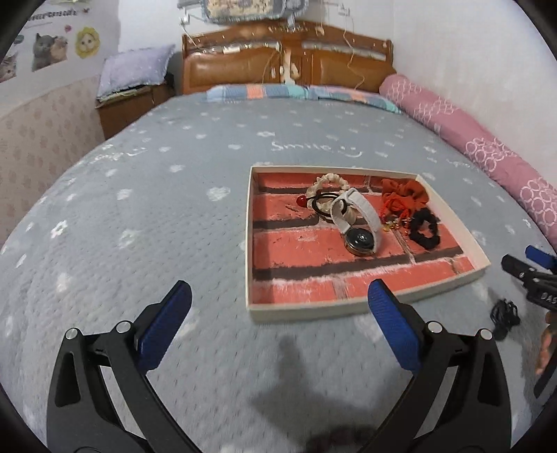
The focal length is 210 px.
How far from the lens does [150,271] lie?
8.46 inches

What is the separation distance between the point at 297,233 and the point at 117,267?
239mm

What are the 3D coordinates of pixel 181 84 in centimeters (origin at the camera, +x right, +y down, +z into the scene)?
(-79.1, -111.9, 137.1)

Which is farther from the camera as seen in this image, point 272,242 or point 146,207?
point 146,207

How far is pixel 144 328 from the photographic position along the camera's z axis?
0.211 feet

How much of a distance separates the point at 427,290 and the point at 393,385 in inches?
4.05

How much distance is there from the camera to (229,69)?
1300 mm

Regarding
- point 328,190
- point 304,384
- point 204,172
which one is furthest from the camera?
point 204,172

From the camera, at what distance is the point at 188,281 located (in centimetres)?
21.2

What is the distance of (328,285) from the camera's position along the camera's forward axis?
0.702 ft

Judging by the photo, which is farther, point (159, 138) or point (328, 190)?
point (159, 138)

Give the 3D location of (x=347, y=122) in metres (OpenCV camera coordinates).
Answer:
(0.273, -0.392, 0.761)

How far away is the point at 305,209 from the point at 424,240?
0.595ft

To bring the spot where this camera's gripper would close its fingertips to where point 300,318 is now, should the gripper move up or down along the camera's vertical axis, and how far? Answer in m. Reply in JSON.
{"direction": "down", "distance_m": 0.052}

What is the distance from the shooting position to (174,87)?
1.389 m

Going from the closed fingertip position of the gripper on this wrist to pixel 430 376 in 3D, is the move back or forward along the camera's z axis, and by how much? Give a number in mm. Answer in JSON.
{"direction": "back", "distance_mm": 91}

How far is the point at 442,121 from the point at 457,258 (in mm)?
993

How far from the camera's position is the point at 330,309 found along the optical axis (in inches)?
6.69

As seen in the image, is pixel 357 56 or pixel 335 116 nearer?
pixel 335 116

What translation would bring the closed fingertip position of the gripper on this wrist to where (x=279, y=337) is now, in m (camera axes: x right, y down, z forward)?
(0.001, 0.068, 0.042)

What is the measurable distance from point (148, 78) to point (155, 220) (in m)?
1.532

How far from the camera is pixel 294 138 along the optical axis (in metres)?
0.563

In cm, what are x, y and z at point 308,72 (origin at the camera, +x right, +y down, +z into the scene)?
(23.4, -114.3, 135.4)

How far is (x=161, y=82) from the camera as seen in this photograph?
115.5 centimetres

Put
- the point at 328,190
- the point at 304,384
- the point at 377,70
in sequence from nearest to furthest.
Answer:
the point at 304,384 < the point at 328,190 < the point at 377,70

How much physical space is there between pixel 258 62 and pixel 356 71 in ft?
2.505

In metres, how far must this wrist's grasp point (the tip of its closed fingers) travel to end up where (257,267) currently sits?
0.102
